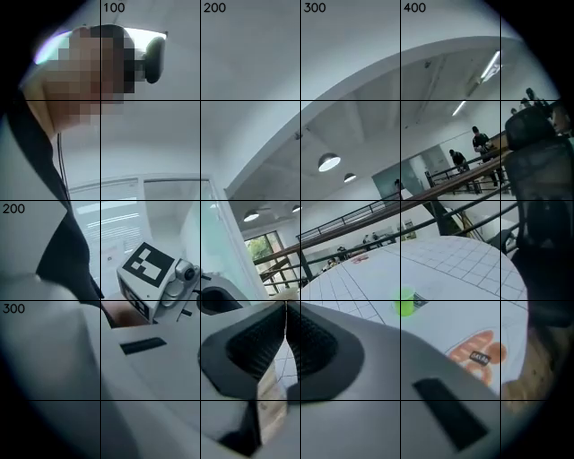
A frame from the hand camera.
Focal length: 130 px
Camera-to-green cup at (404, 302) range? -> 0.28m
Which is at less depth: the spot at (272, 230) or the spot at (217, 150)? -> The spot at (217, 150)
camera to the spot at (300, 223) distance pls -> 7.48m
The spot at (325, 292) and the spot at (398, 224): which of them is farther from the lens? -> The spot at (398, 224)
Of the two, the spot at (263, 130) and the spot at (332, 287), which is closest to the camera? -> The spot at (332, 287)
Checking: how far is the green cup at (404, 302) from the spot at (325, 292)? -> 0.43m
